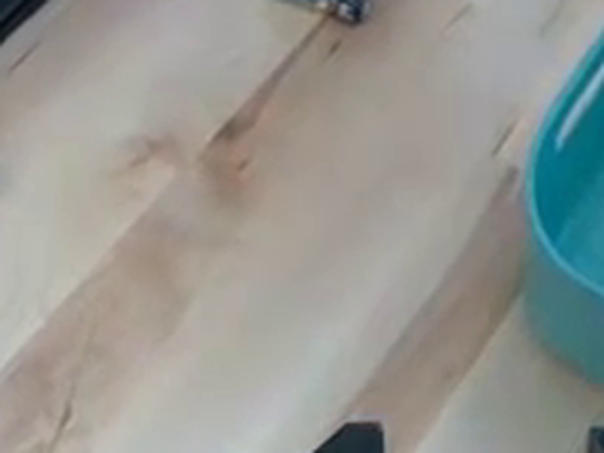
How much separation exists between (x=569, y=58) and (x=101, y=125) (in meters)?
0.190

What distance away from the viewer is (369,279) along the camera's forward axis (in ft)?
1.161

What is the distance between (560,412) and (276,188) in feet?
0.437

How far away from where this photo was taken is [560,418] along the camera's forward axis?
0.325m

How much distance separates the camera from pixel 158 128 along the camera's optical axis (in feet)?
1.269

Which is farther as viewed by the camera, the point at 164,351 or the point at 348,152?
the point at 348,152

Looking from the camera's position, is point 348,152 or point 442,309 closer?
point 442,309

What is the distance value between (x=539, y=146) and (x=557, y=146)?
2.8 cm

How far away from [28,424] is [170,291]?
0.065 m

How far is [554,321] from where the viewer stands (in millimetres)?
308

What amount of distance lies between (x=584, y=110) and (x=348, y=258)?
9.8 cm

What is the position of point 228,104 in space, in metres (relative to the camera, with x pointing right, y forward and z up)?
(-0.027, 0.392, 0.047)

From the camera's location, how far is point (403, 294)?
0.351 m

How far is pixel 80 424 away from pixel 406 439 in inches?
4.27

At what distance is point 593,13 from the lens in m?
0.416

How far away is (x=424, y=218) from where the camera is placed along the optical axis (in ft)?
1.201

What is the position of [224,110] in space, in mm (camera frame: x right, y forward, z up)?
(-28, 391, 44)

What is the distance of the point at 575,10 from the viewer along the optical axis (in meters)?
0.417

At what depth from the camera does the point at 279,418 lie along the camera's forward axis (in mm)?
328

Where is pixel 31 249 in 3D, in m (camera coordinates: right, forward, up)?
(-0.095, 0.361, -0.009)
